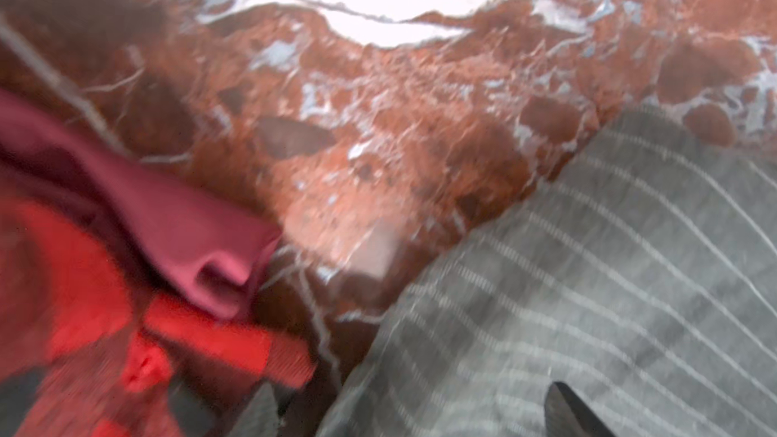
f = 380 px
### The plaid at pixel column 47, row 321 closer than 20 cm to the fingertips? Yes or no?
Yes.

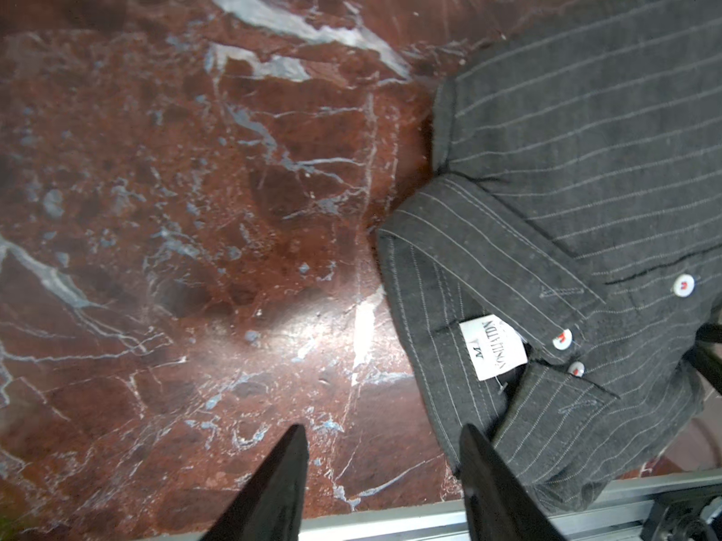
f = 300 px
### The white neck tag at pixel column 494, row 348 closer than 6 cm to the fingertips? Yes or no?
No.

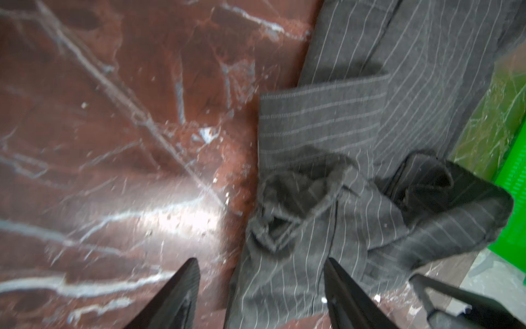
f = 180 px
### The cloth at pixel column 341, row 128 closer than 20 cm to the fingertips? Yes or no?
Yes.

